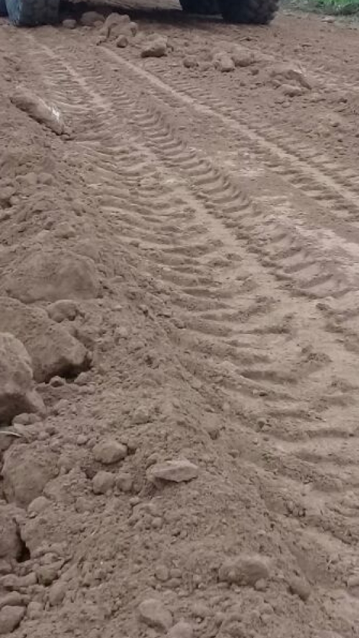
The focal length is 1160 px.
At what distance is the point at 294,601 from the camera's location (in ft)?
8.46

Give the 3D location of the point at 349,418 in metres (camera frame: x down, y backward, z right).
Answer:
(0.32, -3.68, 0.54)

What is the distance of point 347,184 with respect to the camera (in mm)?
6069

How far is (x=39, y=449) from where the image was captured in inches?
125

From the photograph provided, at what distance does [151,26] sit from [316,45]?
1.96 metres

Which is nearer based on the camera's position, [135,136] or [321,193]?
[321,193]

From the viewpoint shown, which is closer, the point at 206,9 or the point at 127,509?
the point at 127,509

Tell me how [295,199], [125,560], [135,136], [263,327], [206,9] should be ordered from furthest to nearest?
[206,9] → [135,136] → [295,199] → [263,327] → [125,560]

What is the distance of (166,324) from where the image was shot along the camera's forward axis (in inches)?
166

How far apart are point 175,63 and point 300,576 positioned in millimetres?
7331

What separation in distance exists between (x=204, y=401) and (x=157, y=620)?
4.03ft

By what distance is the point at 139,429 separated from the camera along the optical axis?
318cm

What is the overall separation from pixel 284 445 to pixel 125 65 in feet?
21.3

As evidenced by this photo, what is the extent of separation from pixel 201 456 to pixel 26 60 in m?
7.06

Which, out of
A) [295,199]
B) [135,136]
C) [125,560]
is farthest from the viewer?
[135,136]

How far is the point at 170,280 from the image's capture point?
189 inches

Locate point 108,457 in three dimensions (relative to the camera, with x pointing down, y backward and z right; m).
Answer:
(0.37, -3.07, -0.19)

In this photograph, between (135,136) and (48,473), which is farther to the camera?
(135,136)

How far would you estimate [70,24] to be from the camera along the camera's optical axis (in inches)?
452

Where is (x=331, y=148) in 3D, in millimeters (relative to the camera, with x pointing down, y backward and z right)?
(-1001, -6751, 891)

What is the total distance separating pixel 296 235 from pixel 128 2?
9928 millimetres

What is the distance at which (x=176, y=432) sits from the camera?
3.16m

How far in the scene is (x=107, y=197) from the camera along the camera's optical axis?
5881 millimetres
